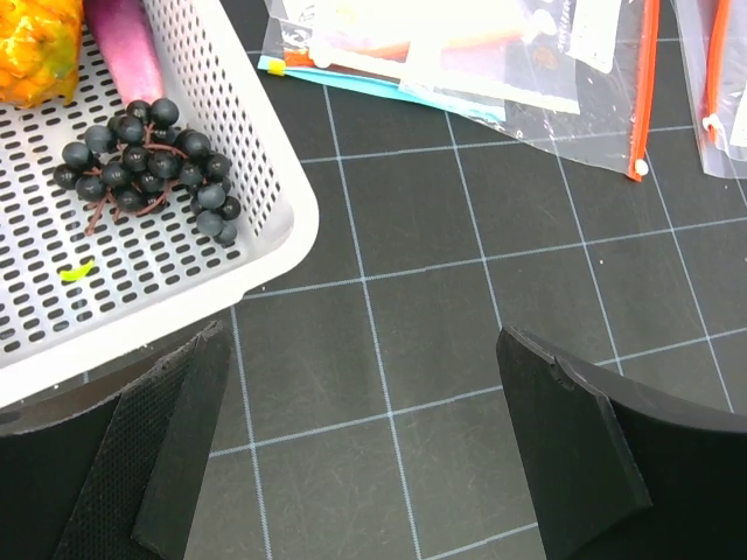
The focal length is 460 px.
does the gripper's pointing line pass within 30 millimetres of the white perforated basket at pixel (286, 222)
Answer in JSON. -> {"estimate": false}
